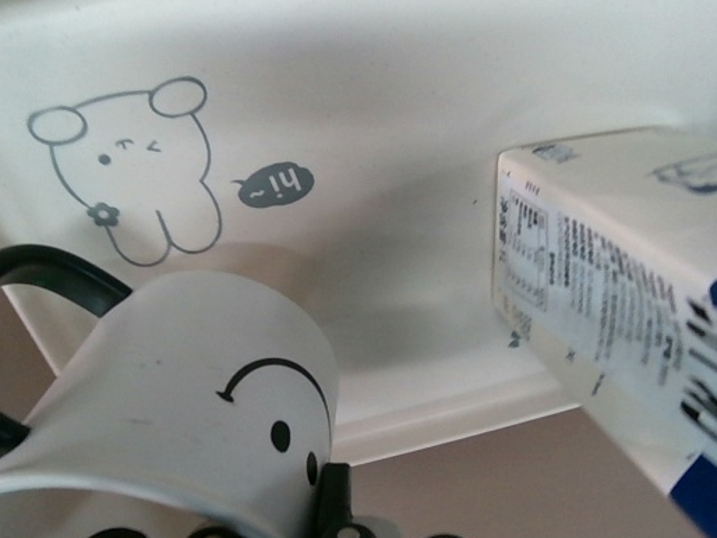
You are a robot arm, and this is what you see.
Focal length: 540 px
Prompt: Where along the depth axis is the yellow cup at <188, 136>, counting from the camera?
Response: can't see any yellow cup

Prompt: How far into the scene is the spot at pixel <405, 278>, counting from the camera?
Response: 22.9 centimetres

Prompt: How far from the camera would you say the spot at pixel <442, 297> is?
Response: 23.6 centimetres

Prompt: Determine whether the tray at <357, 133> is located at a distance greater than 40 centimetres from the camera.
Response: no

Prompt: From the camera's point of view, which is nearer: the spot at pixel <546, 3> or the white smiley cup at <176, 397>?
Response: the white smiley cup at <176, 397>

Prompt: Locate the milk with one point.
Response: <635, 342>

